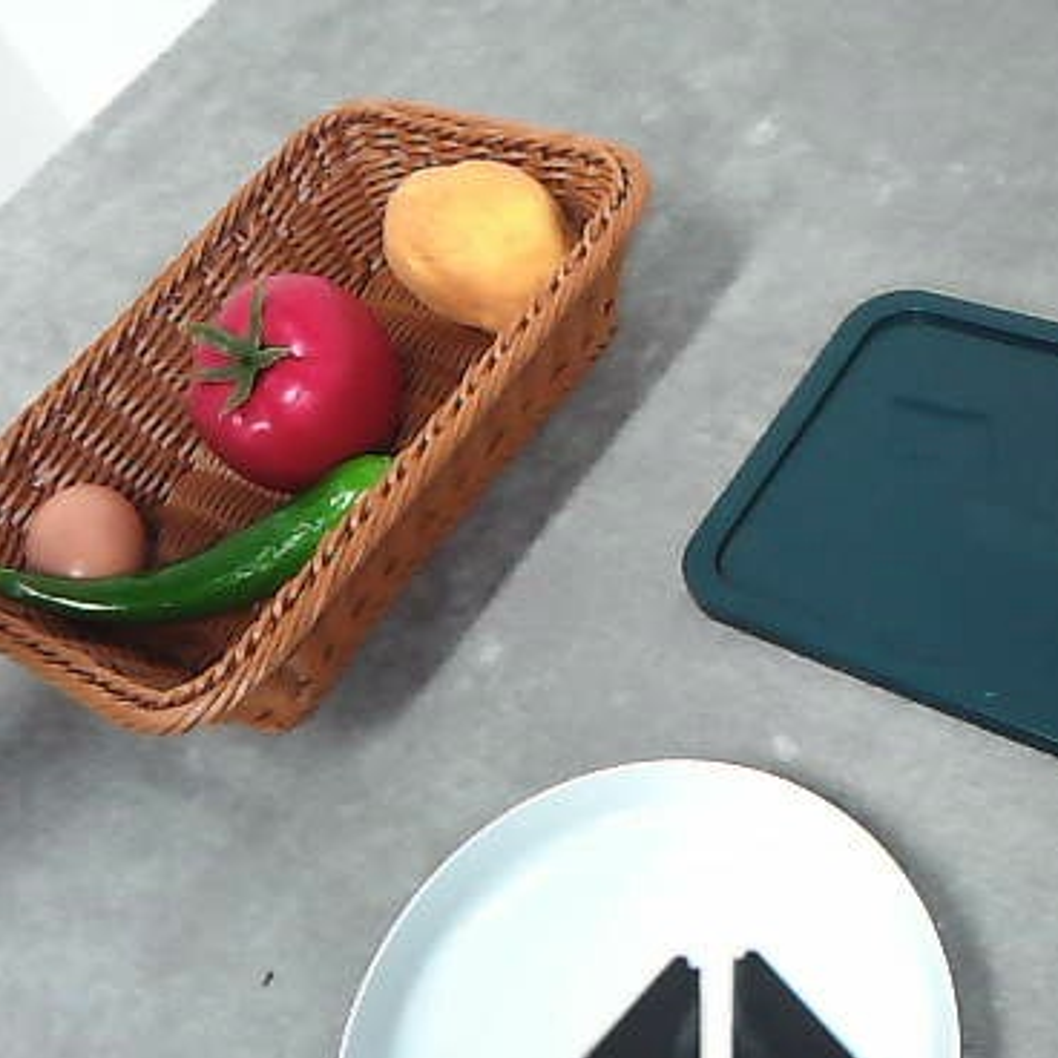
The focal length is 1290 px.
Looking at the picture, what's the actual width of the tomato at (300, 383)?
The tomato at (300, 383) is roughly 8.3 centimeters across.
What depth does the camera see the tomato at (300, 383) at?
The tomato at (300, 383) appears at a camera distance of 49.0 centimeters.
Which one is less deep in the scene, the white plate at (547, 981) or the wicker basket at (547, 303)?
Measured from the camera, the closer of the white plate at (547, 981) and the wicker basket at (547, 303) is the white plate.
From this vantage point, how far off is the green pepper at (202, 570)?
The distance between the lens and the green pepper at (202, 570) is 49.0 centimeters.
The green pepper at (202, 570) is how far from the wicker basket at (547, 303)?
Taking depth into account, the wicker basket at (547, 303) and the green pepper at (202, 570) are 16.4 centimeters apart.
